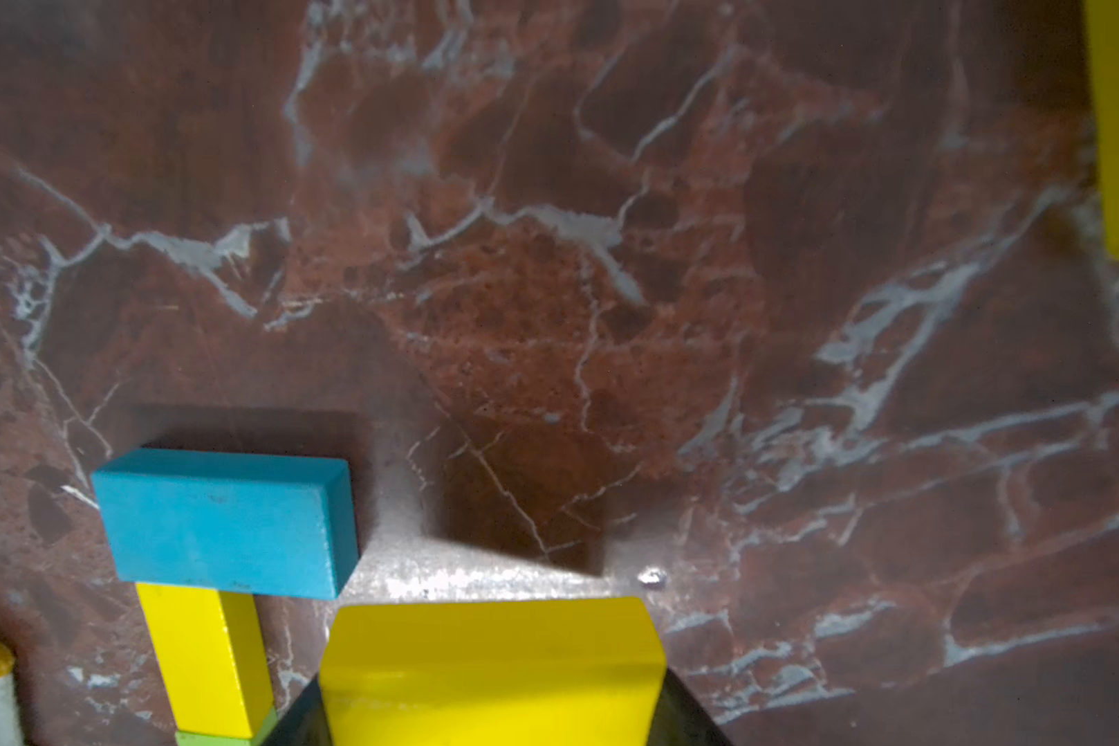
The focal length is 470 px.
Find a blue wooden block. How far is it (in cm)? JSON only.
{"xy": [213, 520], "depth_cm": 11.1}
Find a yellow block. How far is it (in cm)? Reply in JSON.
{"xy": [204, 630], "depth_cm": 12.5}
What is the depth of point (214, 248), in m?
0.106
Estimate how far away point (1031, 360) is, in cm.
9.3
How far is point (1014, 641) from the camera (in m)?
0.112
